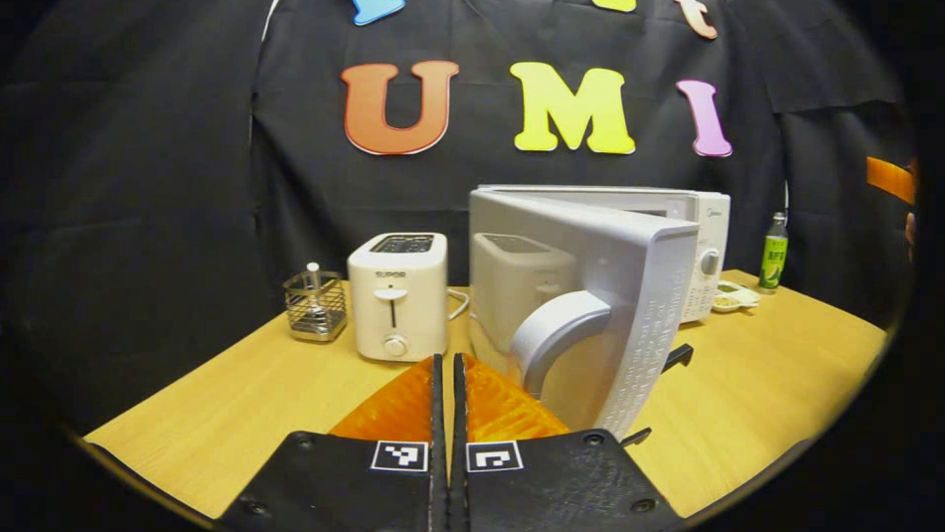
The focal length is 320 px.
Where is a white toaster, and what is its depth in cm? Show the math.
Location: (399, 260)
Edges: (352, 298), (446, 296)
Apparent size = √((446 − 352)² + (298 − 296)²) = 94 px
Actual size ≈ 11.2 cm
Depth = focal length × actual size ÷ apparent size = 320 × 11.2 ÷ 94 = 38.1 cm
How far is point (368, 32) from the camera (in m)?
0.718
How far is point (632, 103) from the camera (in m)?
0.738
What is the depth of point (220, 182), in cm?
60.9
